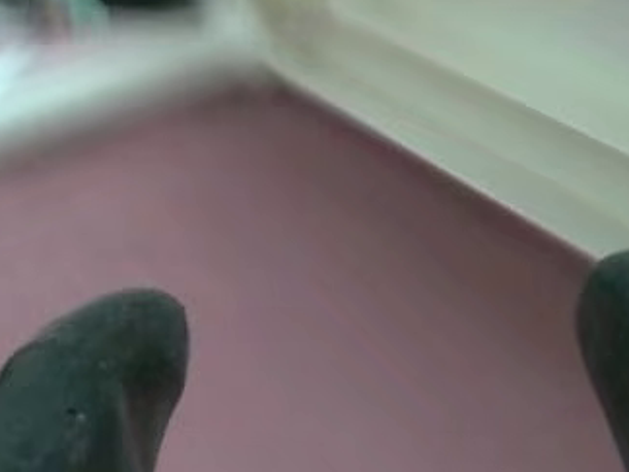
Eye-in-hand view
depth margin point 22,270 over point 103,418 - 338 millimeters
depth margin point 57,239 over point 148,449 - 346 millimeters
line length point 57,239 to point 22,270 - 31 millimeters
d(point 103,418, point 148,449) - 18 millimeters
